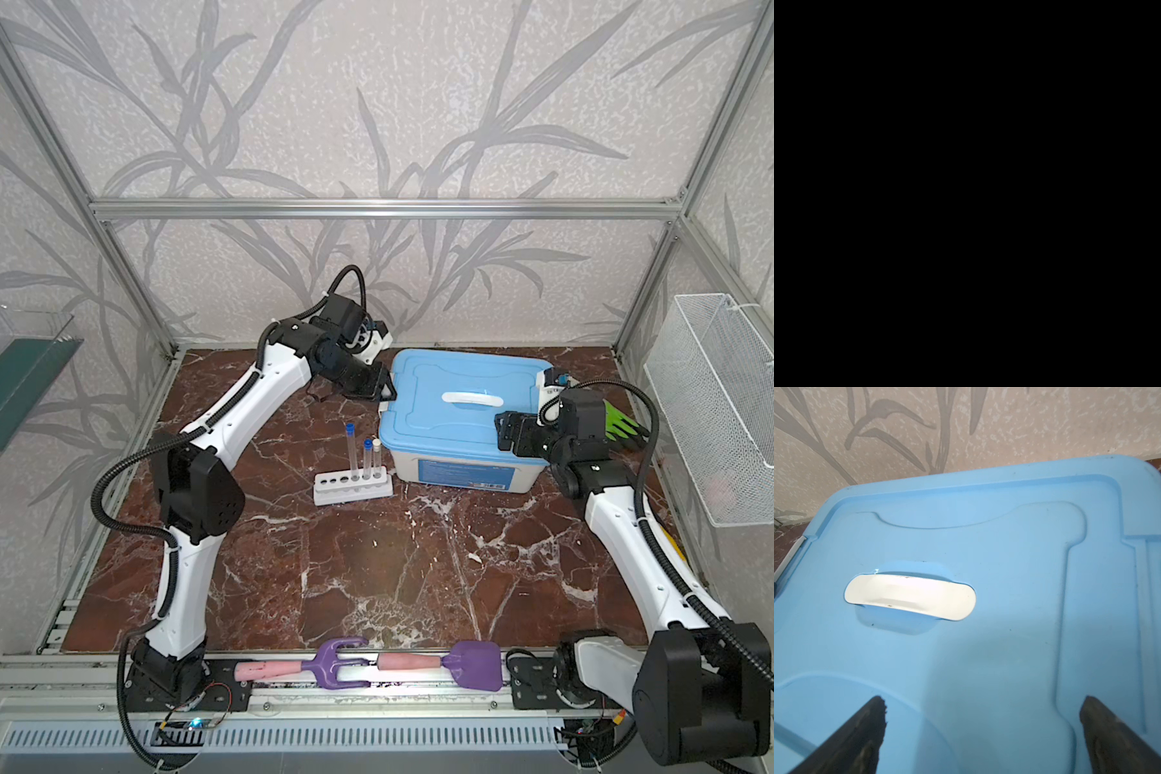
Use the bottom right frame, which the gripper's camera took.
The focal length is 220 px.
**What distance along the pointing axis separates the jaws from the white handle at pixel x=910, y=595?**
73 millimeters.

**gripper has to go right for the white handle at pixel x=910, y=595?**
No.

